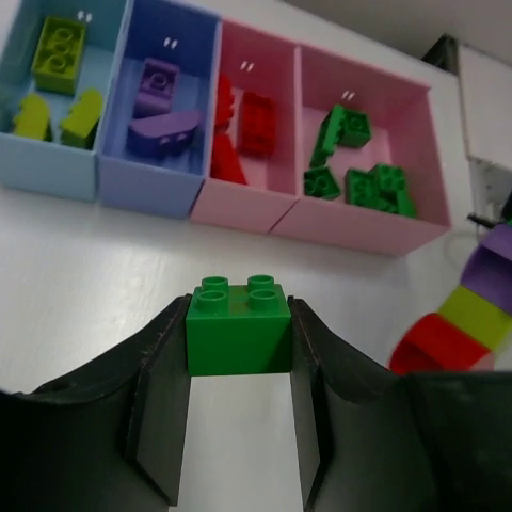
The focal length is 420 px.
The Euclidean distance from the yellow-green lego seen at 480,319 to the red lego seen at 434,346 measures 28 mm.
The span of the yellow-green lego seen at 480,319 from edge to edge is 18 mm.
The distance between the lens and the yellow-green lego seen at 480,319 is 201 mm.
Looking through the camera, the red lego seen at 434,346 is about 195 mm away.
